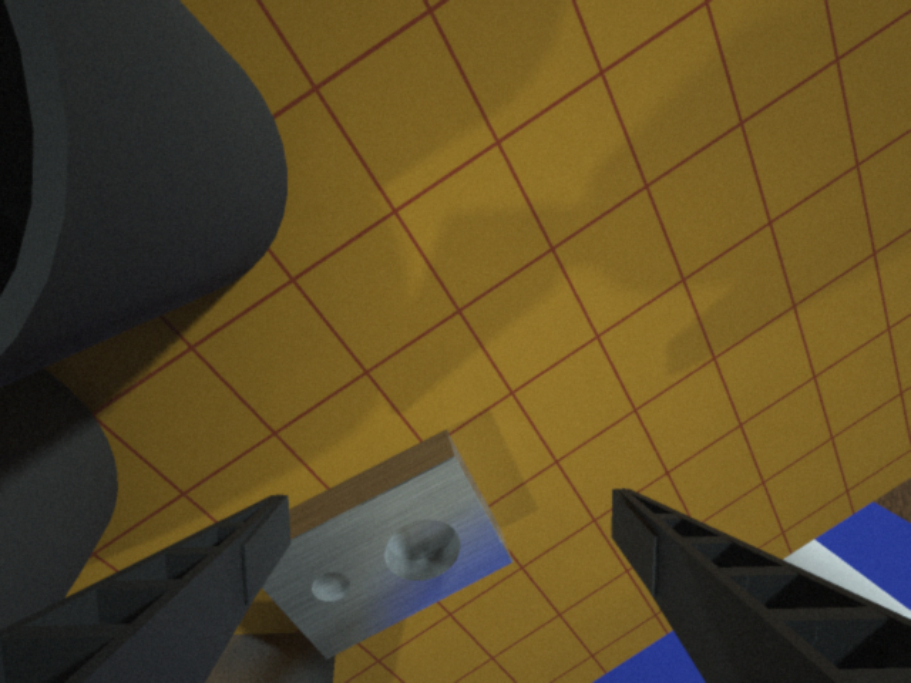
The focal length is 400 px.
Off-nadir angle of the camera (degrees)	20
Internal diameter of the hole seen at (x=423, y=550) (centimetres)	3.2
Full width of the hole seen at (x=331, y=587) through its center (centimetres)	1.5
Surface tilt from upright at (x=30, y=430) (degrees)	7
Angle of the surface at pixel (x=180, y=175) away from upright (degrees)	0
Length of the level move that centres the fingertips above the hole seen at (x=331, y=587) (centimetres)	7.2
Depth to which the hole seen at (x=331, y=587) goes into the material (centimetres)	0.3
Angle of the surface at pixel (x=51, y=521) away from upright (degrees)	5
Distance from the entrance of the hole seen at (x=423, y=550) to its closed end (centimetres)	1.1
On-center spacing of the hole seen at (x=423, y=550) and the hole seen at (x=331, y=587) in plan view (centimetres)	4.1
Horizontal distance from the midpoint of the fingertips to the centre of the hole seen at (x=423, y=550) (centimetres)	4.4
